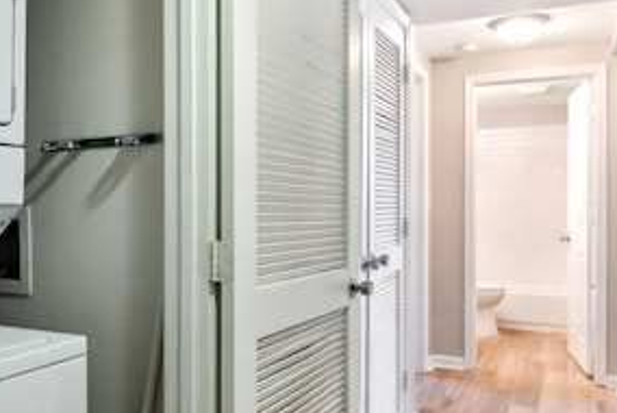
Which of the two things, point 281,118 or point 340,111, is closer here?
point 281,118

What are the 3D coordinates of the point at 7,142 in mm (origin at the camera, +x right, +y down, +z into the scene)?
(-656, -138, 1342)

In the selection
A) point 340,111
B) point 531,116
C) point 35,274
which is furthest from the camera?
point 531,116

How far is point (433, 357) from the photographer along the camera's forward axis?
4.77 m

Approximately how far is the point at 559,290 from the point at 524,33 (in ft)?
10.4

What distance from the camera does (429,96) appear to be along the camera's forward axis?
478 cm

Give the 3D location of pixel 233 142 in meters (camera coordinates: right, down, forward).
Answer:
(-0.17, -0.14, 1.43)

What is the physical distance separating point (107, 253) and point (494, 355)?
425 centimetres

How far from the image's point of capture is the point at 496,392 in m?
4.16

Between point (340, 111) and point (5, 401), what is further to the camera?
point (340, 111)

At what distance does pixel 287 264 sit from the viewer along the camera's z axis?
169cm

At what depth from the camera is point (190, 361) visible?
1.42 m

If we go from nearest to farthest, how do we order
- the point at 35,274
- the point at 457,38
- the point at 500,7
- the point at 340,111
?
1. the point at 35,274
2. the point at 340,111
3. the point at 500,7
4. the point at 457,38

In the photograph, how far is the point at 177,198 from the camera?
4.79 feet

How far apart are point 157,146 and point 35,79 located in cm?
48

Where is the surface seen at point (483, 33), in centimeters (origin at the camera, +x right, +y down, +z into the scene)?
(106, -106, 411)

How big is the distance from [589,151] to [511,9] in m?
1.76

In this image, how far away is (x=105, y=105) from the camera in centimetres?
165

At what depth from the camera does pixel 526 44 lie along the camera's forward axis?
444 centimetres

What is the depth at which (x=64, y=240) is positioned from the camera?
168 centimetres

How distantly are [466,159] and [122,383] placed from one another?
3580mm

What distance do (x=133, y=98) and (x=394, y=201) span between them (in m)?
1.79

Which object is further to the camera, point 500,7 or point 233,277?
point 500,7
